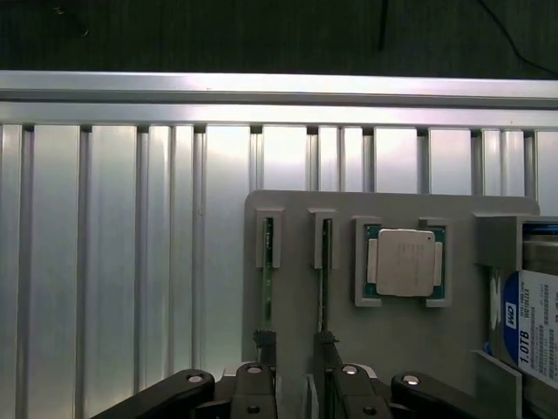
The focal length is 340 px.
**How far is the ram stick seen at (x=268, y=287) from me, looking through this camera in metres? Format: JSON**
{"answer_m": 0.216}

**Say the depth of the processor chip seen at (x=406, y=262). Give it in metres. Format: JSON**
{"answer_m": 0.222}

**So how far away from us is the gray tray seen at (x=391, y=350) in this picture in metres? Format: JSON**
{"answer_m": 0.233}

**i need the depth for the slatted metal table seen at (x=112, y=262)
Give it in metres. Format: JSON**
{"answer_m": 0.235}

